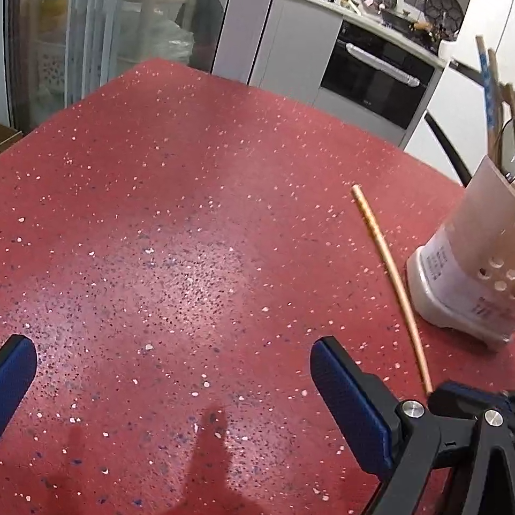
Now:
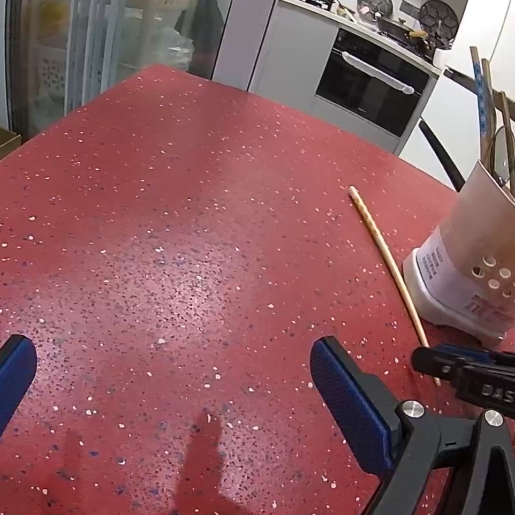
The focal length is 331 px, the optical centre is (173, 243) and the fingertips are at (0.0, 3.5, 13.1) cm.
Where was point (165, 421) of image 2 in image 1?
[150, 430]
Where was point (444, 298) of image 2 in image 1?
[448, 300]
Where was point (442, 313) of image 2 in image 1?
[446, 315]
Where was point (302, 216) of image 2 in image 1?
[301, 213]
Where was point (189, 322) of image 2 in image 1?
[178, 327]
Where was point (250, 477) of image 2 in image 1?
[237, 489]
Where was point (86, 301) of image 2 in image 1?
[72, 305]
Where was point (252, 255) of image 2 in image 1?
[247, 255]
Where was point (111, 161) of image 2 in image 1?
[104, 159]
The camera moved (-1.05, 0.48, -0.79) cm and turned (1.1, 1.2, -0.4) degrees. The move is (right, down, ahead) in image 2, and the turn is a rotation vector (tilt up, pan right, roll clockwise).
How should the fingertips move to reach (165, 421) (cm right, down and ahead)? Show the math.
Same point in image 1: (150, 430)
Lens distortion: noticeable, but triangulation still works here
Without the rotation = (150, 430) rotated by (-1.1, -1.2, 0.4) degrees = (141, 439)
Disparity in x = 141 - 165 = -24 px
Pixels from centre = 141 - 173 = -32 px
Depth = (focal length * move right - pixels from centre * move ahead) / disparity = (331 * (-1.05) - (-32) * (-0.79)) / (-24) = (-347.55 - 25.28) / (-24) = -372.83 / (-24) = 15.5 cm
Right of the camera ≈ -0.4 cm
Down from the camera ≈ 9.2 cm
From the fingertips = (right, down, depth) - fingertips = (-0.4, 9.2, 15.5) - (0.0, 3.5, 13.1) = (-0.4, 5.7, 2.4) cm
Would the fingertips close on that exact spot? no
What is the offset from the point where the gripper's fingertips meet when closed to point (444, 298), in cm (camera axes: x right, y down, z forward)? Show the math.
Same point in image 1: (448, 300)
Lens distortion: too large to triangulate
Depth by eye ≈ 20.4 cm
Right of the camera ≈ 22.5 cm
Down from the camera ≈ 4.5 cm
From the fingertips = (right, down, depth) - fingertips = (22.5, 4.5, 20.4) - (0.0, 3.5, 13.1) = (22.5, 1.0, 7.3) cm
Would the fingertips close on that exact spot? no
